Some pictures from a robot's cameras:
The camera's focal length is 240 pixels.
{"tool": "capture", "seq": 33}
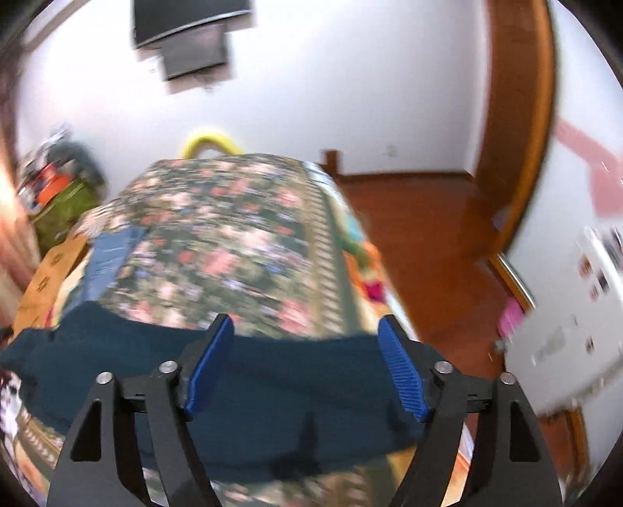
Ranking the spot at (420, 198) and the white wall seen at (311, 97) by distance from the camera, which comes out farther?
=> spot at (420, 198)
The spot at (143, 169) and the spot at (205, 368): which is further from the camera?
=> spot at (143, 169)
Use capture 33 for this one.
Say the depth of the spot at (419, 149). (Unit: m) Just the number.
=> 1.58
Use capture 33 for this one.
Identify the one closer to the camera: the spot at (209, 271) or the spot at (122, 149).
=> spot at (209, 271)
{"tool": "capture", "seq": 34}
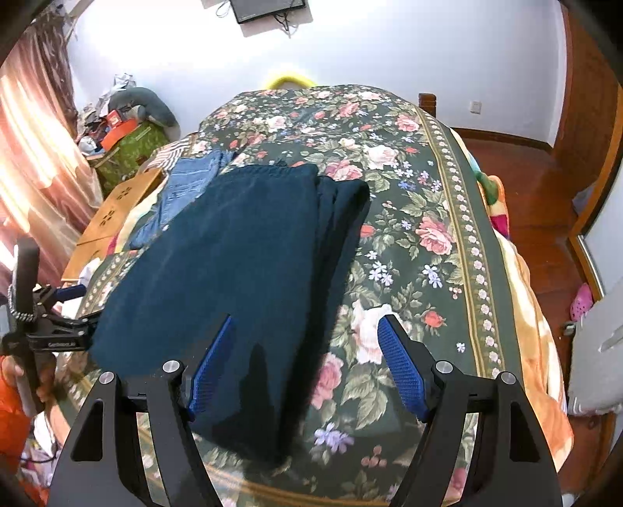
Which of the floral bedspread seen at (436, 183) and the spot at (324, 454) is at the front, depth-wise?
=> spot at (324, 454)
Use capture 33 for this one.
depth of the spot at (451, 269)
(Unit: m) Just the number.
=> 1.04
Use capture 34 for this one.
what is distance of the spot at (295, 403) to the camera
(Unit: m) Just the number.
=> 0.16
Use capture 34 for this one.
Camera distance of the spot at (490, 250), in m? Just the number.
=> 0.23
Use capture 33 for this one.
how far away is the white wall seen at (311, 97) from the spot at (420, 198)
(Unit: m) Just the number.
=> 1.00
